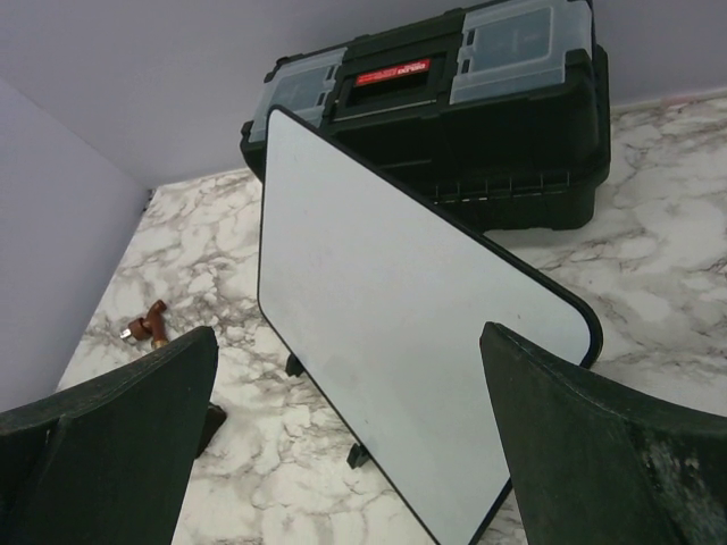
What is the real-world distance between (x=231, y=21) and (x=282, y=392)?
513 millimetres

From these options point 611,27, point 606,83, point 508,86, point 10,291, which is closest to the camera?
point 508,86

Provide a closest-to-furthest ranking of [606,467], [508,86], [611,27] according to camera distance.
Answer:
[606,467] < [508,86] < [611,27]

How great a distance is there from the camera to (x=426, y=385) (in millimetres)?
378

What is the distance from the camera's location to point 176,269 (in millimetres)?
829

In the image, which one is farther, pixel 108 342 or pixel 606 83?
pixel 108 342

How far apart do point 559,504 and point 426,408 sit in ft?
0.98

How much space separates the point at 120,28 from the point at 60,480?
77.3 centimetres

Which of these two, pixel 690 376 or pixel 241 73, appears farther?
pixel 241 73

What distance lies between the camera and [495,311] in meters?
0.30

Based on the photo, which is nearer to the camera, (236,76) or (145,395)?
(145,395)

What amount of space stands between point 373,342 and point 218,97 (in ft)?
1.77

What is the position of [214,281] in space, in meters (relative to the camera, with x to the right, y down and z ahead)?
(-0.263, 0.010, 0.769)

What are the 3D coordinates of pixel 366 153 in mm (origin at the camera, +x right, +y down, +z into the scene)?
(0, -134, 495)

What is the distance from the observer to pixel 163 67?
708mm

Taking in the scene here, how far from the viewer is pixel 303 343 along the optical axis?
56.0 cm

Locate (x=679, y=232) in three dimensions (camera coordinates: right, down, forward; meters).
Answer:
(0.342, -0.047, 0.482)

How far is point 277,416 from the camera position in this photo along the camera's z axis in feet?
1.92

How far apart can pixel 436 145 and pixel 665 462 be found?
0.43 m

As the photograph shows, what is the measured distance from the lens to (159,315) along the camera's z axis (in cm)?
76.6

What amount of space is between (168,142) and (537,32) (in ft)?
2.36

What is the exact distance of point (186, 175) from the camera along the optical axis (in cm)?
96.7

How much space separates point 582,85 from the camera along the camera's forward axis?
0.38m
